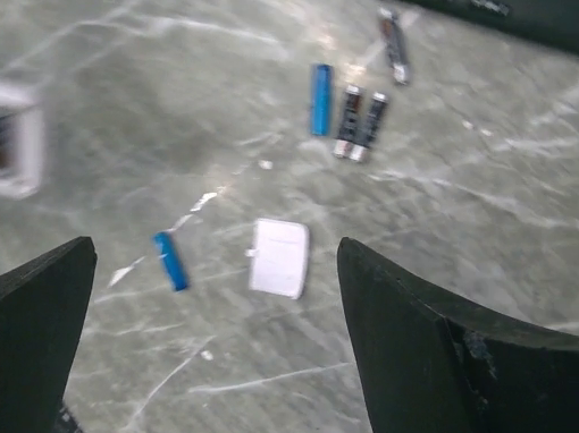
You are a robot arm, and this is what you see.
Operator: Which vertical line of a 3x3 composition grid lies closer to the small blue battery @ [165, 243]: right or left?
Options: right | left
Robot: left
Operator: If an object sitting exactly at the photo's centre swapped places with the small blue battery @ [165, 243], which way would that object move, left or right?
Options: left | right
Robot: left
